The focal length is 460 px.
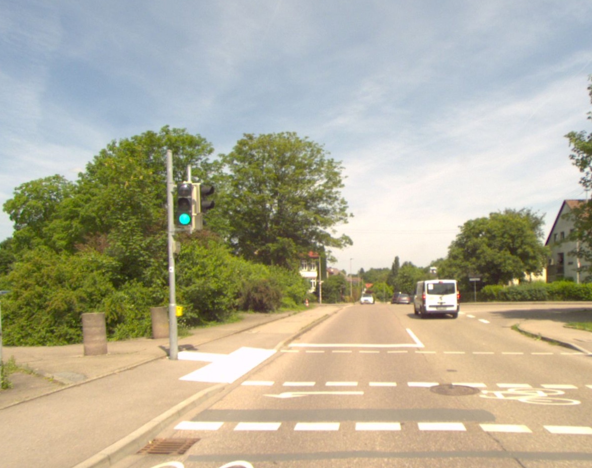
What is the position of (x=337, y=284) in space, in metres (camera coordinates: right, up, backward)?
(6.28, -7.45, -65.37)

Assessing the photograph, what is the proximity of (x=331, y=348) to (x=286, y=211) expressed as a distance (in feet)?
92.1

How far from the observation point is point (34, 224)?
60779 millimetres

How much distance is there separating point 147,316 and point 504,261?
1477 inches

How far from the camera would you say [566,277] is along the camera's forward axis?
48249 mm

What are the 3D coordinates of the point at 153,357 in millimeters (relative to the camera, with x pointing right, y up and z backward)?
(-3126, -2795, -10379)

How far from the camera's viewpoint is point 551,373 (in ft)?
26.5

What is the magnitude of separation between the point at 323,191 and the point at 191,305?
23.3 m

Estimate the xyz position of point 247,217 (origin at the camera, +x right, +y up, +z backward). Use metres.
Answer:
(-4.38, 1.39, -46.56)

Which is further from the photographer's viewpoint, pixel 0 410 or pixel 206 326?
pixel 206 326

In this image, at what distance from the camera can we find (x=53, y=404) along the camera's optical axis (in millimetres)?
6370

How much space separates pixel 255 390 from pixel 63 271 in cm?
1092

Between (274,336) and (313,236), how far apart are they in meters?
26.7

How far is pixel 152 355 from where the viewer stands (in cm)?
1081

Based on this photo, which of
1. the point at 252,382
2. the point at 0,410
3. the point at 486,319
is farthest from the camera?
the point at 486,319

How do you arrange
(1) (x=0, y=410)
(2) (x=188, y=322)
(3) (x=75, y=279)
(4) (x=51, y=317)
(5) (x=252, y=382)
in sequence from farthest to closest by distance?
(2) (x=188, y=322)
(3) (x=75, y=279)
(4) (x=51, y=317)
(5) (x=252, y=382)
(1) (x=0, y=410)

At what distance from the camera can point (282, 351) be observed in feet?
39.3

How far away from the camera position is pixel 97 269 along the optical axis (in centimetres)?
1636

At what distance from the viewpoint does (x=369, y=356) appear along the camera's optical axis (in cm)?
1065

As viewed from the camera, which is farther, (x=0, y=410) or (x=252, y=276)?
(x=252, y=276)

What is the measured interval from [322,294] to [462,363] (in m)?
48.3

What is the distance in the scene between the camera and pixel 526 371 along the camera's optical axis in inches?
330

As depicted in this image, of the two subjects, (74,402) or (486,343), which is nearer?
(74,402)
